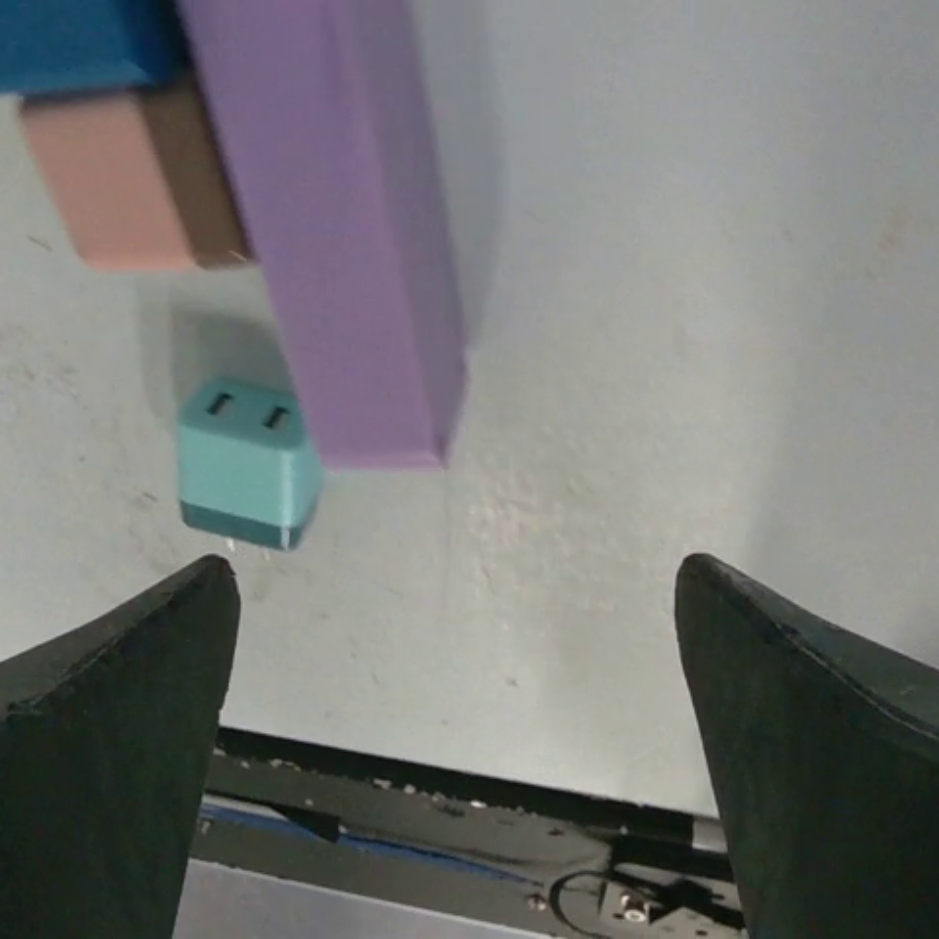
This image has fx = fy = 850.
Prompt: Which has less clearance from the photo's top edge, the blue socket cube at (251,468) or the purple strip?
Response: the purple strip

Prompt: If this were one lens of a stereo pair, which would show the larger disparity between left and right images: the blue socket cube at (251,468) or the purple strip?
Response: the purple strip

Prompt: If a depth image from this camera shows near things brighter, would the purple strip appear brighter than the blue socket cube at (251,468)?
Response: yes

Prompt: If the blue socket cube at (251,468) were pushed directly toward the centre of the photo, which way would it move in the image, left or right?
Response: right

